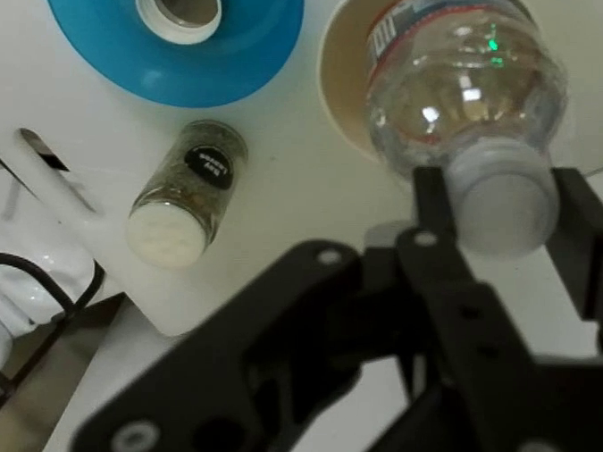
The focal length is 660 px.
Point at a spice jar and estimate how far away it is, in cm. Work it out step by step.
Location: (192, 190)
Edge pixels: (155, 172), (222, 216)
Apparent span = sqrt((222 - 155)**2 + (216 - 172)**2) = 80 px
Real span ~ 4.1 cm
Distance from the camera = focal length * real span / apparent span = 660 * 4.1 / 80 = 33.8 cm
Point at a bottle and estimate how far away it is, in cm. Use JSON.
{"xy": [464, 80], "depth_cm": 18.3}
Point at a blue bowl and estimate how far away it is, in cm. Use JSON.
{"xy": [92, 0], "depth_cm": 32.4}
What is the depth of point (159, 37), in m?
0.35
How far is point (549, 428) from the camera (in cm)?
7.3
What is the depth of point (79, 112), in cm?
39.2
